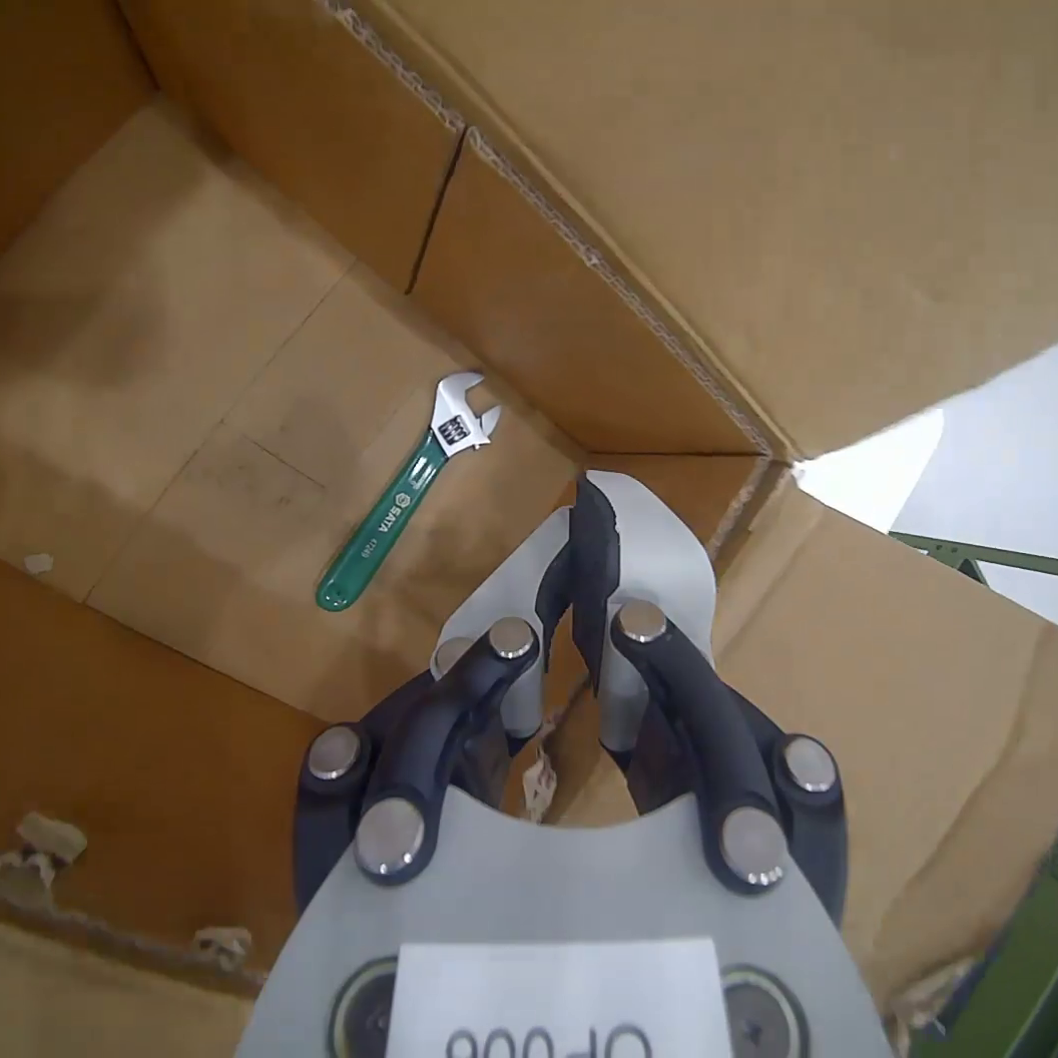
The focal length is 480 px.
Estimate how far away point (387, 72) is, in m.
0.12
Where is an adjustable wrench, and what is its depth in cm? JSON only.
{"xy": [406, 497], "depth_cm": 27.2}
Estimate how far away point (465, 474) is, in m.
0.29
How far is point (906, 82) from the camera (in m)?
0.09
